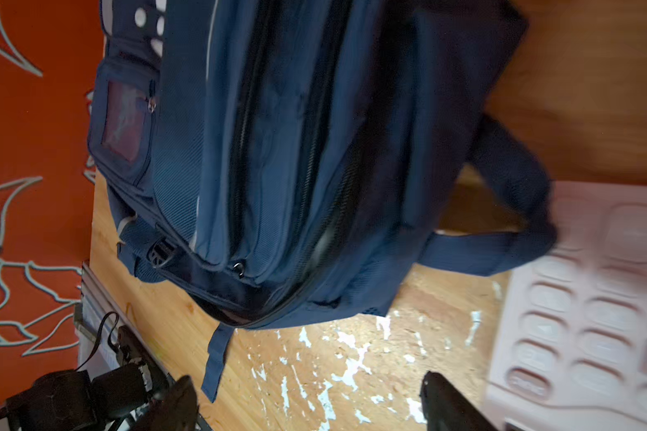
> left/right + up/down from the tool axis to the bag located at (283, 144)
Answer in cm. Number only. Use signs: + is left and up.
[1, 6]
> How far left/right must the TCP travel to sit in line with the pink calculator located at (601, 377)? Answer in cm. Number only. Positive means left.
-13
> How far away along the pointing direction is the bag located at (283, 144) from the gripper fingertips? Answer in cm. Number only.
7
